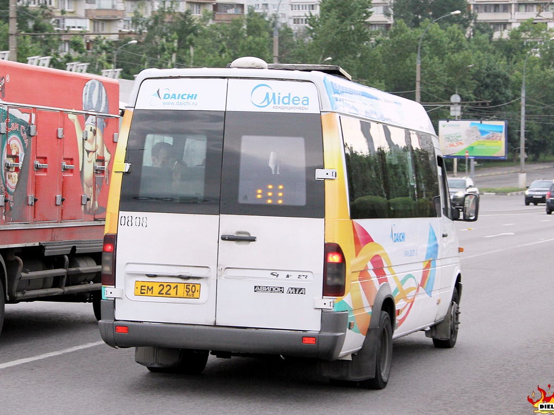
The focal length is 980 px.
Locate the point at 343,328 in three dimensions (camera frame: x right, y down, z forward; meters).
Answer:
(0.48, 0.87, 6.99)

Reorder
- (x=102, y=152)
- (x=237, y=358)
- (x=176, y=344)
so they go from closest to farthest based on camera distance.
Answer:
(x=176, y=344), (x=237, y=358), (x=102, y=152)

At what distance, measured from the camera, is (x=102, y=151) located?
38.0 feet

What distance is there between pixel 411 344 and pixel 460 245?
612 inches

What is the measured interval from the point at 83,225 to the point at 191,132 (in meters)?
4.27

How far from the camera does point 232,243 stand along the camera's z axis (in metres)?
7.13

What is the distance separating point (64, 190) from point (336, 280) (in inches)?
190

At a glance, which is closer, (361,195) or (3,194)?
(361,195)

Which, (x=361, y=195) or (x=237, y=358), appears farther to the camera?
(x=237, y=358)

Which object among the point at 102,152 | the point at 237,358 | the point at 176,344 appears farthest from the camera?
the point at 102,152

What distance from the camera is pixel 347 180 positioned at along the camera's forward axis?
7138mm

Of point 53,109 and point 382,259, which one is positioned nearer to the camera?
point 382,259

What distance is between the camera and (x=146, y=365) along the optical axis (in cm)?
794

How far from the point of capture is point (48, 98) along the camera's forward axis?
10.5 metres

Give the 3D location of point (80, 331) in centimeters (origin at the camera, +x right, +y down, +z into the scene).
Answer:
(-216, 137, 1076)

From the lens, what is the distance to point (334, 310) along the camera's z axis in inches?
274

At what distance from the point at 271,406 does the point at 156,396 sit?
0.90m

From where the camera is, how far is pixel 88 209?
11.3m

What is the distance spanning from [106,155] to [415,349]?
4309 millimetres

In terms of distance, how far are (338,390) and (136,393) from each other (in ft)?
5.27

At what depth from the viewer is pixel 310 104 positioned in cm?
717

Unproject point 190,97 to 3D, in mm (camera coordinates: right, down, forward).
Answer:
(-654, -828, 7356)

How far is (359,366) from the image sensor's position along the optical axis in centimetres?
758
